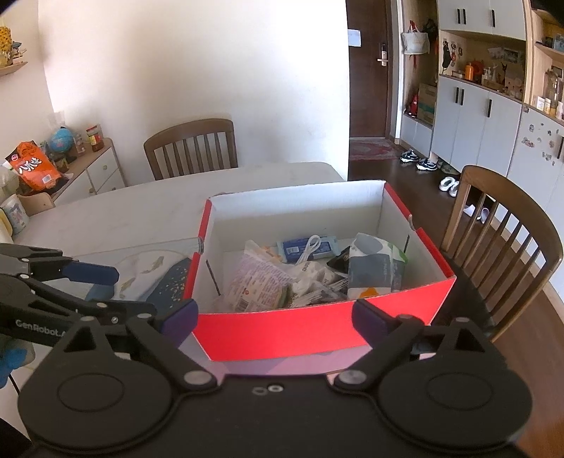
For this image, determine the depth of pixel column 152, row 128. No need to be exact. 117 centimeters.
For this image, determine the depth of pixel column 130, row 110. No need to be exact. 108 centimeters.
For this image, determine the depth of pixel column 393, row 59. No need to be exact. 225 centimeters.
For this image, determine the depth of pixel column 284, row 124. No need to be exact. 125 centimeters.
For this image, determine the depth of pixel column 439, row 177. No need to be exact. 215 centimeters.
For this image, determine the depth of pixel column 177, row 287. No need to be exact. 40 centimeters.
